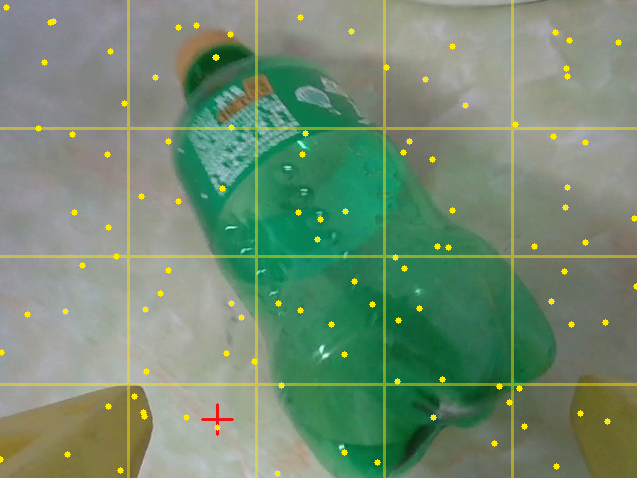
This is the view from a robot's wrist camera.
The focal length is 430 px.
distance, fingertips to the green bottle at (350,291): 3 centimeters.
